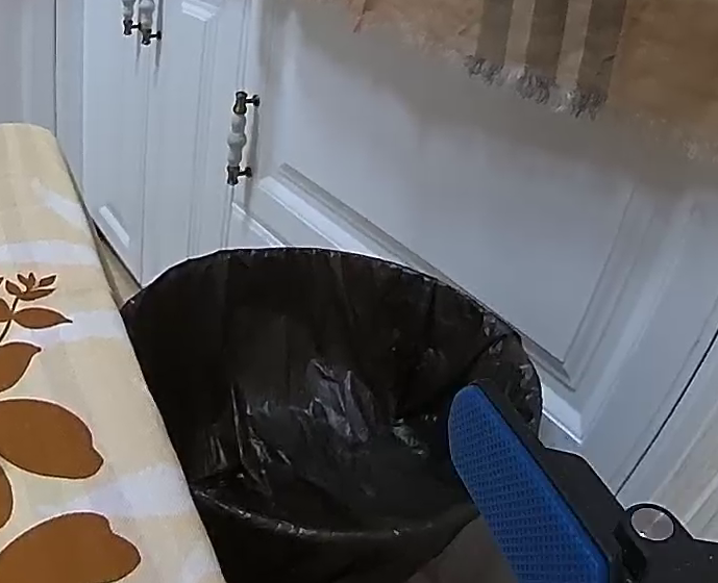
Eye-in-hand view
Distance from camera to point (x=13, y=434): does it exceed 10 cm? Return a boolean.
True
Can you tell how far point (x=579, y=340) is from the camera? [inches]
Estimated at 19.2 in.
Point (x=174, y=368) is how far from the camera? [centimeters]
Approximately 45.3 cm.
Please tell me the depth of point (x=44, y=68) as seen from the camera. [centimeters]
I'd say 108.3 cm.
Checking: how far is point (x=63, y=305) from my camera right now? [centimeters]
I'd estimate 26.8 cm.
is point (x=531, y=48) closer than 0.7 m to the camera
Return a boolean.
True
